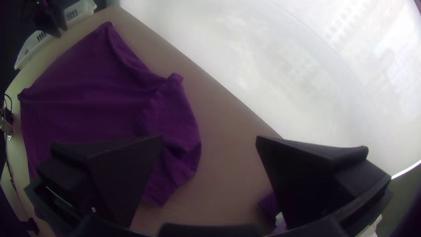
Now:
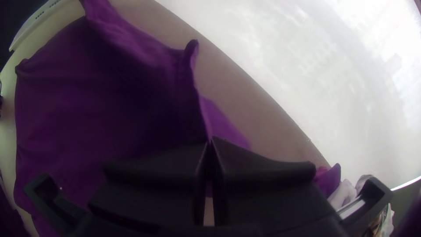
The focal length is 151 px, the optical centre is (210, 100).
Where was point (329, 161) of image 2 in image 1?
hidden
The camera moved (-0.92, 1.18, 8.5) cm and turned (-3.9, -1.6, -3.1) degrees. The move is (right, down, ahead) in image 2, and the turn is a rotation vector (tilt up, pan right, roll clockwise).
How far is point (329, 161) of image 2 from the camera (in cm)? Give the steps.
Same point in image 1: hidden, so can't triangulate
Estimated depth ~ 26.2 cm
